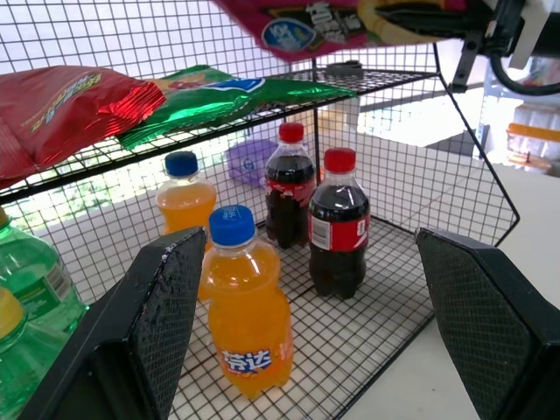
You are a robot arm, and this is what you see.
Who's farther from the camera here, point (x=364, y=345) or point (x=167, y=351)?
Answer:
point (x=364, y=345)
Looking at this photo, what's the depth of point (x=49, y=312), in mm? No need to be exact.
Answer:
264
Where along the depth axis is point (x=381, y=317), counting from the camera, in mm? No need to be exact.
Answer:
339
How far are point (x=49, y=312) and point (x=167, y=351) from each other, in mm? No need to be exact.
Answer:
255
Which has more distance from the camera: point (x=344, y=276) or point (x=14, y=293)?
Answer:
point (x=344, y=276)
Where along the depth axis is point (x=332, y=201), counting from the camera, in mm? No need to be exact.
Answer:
311
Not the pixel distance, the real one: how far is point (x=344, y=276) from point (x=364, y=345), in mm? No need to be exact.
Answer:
65
